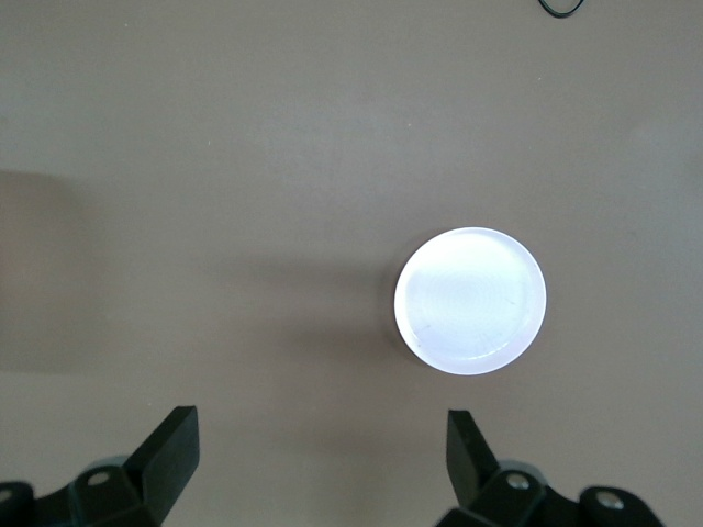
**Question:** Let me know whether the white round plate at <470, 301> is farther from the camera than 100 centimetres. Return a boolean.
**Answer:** False

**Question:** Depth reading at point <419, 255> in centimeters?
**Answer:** Approximately 51.2 centimetres

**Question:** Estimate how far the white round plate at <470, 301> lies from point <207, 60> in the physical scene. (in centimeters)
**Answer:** Approximately 42.6 centimetres

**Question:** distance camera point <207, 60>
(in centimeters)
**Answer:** Approximately 49.3 centimetres

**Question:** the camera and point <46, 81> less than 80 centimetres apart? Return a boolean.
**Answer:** True

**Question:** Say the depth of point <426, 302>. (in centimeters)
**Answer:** Approximately 52.6 centimetres

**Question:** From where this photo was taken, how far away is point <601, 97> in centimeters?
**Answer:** Approximately 49.5 centimetres

